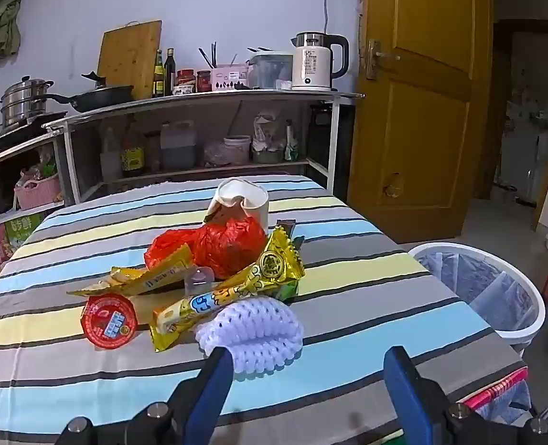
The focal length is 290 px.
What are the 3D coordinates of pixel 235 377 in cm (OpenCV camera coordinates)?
(-2.9, 10.3, 17.8)

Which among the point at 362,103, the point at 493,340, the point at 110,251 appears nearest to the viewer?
the point at 493,340

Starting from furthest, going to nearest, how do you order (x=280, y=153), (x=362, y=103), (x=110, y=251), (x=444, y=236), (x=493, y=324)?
(x=444, y=236) > (x=280, y=153) > (x=362, y=103) > (x=493, y=324) > (x=110, y=251)

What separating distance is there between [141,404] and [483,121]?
1798 mm

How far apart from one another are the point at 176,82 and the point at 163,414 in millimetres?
1397

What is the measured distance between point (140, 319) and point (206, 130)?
1.278 meters

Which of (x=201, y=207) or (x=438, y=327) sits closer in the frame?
(x=438, y=327)

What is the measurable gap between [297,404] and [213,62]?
1.222 metres

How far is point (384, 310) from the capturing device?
0.239 metres

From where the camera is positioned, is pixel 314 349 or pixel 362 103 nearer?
pixel 314 349

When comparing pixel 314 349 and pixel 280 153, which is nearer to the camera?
pixel 314 349

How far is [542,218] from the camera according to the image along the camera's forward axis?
5.614 ft

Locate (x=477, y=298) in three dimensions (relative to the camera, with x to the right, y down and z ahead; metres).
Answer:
(0.367, 0.124, 0.425)

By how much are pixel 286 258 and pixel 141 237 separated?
27.1 cm

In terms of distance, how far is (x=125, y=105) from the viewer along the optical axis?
2.809ft

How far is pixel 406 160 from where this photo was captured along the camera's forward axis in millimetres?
1257

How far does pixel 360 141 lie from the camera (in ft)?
3.855

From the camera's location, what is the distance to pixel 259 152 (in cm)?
131.1

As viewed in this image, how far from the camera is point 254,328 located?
0.587ft

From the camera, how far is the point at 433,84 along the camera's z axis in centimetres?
111.8

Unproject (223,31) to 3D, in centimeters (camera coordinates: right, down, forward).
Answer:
(-26.9, -94.6, 120.3)

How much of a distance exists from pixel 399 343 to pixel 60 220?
1.913 ft

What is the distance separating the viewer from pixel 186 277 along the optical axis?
222mm
